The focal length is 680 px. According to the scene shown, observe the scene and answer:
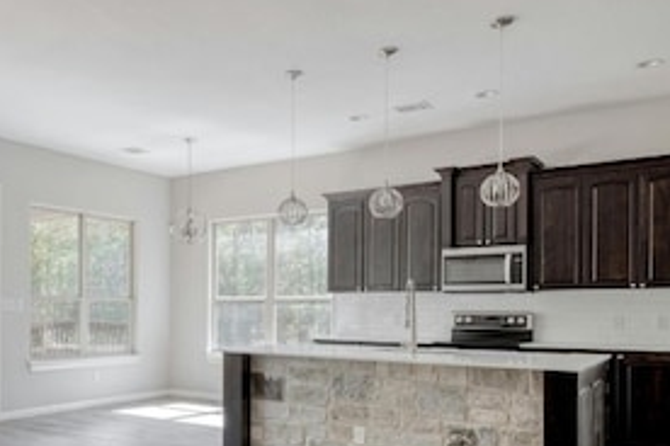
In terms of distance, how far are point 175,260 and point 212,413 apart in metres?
2.53

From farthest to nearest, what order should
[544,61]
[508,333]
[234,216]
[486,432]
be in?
1. [234,216]
2. [508,333]
3. [544,61]
4. [486,432]

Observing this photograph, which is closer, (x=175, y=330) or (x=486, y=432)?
(x=486, y=432)

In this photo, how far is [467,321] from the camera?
6.99m

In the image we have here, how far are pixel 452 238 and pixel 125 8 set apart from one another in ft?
13.2

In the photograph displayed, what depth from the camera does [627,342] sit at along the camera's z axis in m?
6.59

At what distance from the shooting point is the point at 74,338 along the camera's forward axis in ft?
24.9

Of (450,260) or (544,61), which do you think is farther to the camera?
(450,260)

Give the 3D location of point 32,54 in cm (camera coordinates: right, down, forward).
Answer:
(-217, -121, 466)

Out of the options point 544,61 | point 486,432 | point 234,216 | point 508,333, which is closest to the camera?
point 486,432

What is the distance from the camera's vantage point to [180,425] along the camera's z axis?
21.6ft

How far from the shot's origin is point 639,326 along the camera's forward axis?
6.57 meters

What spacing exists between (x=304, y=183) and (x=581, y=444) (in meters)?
4.91

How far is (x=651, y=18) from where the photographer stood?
501 centimetres

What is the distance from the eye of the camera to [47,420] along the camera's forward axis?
21.5 ft

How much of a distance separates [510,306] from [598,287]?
2.65 feet

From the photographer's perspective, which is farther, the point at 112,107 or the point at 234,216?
the point at 234,216

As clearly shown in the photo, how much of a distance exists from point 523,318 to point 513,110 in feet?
6.29

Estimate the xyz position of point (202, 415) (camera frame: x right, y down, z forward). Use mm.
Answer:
(-1481, 2163, 7245)

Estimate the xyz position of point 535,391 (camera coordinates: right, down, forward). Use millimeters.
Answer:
(1124, 1023, 4286)

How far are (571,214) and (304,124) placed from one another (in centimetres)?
253

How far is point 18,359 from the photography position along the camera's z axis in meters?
6.70

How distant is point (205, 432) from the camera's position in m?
6.25
